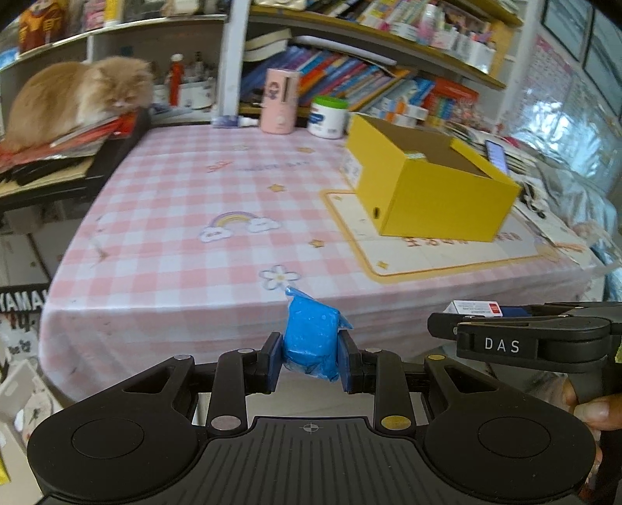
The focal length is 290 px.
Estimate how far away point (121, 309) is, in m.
0.24
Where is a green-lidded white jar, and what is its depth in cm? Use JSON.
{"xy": [329, 111], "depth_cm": 64.3}
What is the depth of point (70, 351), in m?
0.25
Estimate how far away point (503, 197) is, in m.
0.39
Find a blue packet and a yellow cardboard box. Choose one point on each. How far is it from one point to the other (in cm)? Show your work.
Blue packet: at (310, 340), depth ≈ 14.3 cm
Yellow cardboard box: at (420, 183), depth ≈ 34.8 cm
Difference across the image ≈ 20.3 cm
Depth difference = 34.8 - 14.3 = 20.5 cm
Straight-line distance = √(difference across the image² + depth difference²) = √(20.3² + 20.5²) = 28.9 cm
